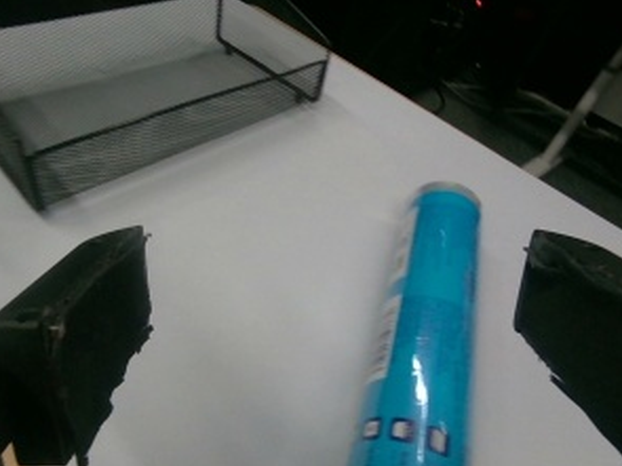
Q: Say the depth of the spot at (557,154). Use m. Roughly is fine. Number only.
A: 1.73
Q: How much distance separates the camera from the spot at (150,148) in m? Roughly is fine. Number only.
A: 0.37
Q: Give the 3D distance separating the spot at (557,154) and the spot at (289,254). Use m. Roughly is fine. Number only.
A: 1.68
